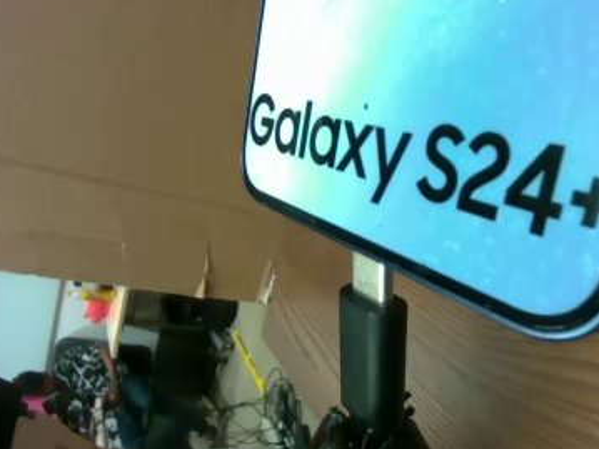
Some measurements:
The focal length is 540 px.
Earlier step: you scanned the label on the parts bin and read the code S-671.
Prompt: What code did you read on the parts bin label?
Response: S-671

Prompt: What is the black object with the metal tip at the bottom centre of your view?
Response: A cable plug

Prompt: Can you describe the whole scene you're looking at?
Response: A pale blue panel with rounded corners and Galaxy S24+ lettering fills the upper right, with a black, metal-tipped plug just below it. Around them are a brown, cardboard-like surface and a wood-grained surface. At the lower left I can see part of a cluttered room with someone in patterned clothing and tangled cables on the floor.

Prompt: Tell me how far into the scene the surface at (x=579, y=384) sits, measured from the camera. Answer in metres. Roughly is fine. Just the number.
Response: 0.34

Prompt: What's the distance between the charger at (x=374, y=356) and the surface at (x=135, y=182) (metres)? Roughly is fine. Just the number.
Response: 0.77

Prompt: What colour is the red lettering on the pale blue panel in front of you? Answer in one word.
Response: Black

